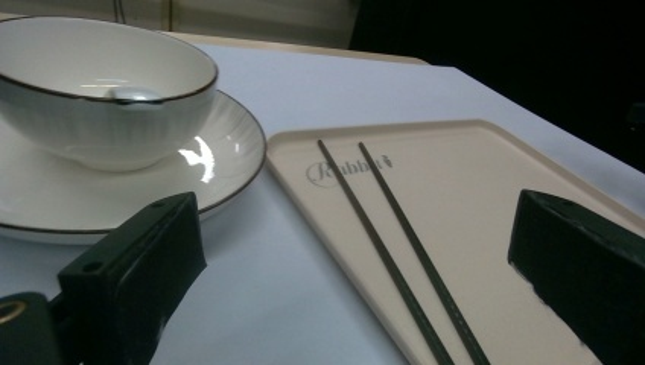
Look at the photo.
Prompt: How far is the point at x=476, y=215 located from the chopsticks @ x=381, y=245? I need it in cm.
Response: Roughly 12.0 cm.

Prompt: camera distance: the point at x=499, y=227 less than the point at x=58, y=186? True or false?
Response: false

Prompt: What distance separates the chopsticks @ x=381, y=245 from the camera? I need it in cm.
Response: I'd estimate 22.6 cm.

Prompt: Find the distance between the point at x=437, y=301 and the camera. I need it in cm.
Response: The depth is 20.5 cm.

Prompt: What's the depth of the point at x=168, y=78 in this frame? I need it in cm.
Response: It's roughly 22.8 cm from the lens.

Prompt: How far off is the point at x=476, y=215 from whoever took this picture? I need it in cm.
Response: Maybe 29.4 cm.

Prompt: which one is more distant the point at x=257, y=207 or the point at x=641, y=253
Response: The point at x=257, y=207 is the farther one.

